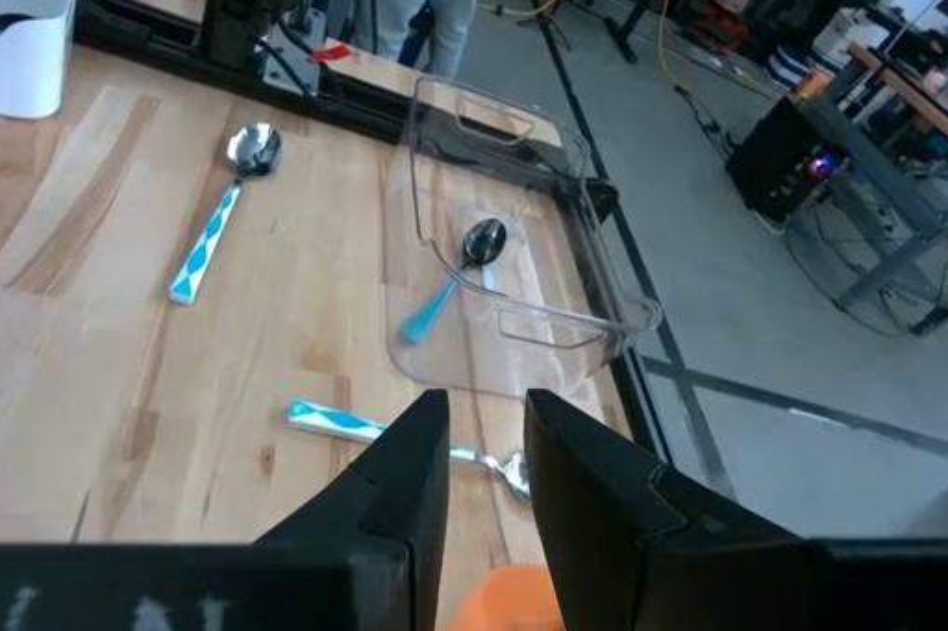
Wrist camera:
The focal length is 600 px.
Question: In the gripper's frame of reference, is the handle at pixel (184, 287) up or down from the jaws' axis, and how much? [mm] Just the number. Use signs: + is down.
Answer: 62

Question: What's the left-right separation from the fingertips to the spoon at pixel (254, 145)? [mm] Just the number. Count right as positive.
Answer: -164

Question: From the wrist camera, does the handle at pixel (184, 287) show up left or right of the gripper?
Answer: left

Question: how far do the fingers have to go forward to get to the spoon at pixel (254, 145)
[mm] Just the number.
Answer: 410

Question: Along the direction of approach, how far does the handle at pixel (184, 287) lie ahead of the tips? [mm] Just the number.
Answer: 270

